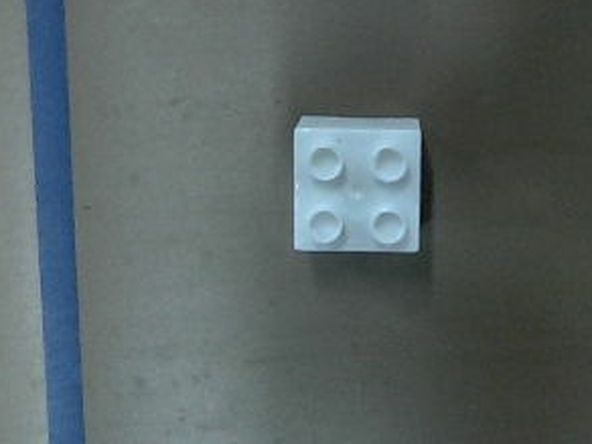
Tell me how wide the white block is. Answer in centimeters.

3.1 centimeters

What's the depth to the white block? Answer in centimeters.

23.3 centimeters.

